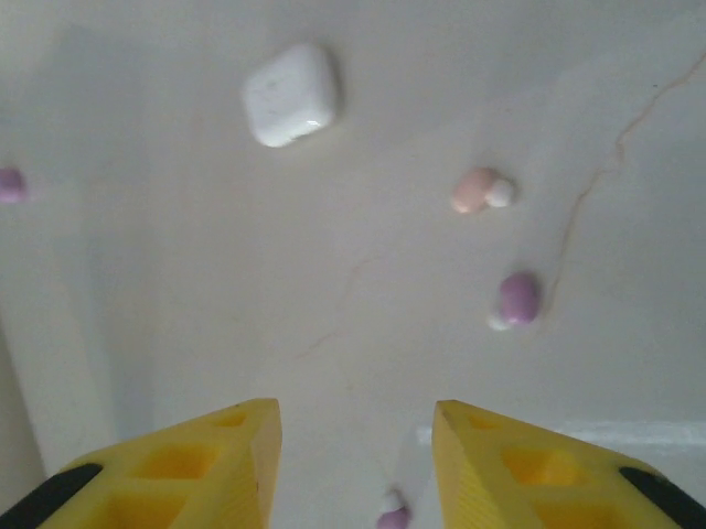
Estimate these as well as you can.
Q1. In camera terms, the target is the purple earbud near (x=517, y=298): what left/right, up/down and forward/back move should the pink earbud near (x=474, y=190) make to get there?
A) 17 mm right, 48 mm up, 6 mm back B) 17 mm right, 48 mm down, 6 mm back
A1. B

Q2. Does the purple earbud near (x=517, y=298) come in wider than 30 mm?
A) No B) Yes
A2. A

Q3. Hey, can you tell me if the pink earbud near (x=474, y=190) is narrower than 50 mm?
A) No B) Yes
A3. B

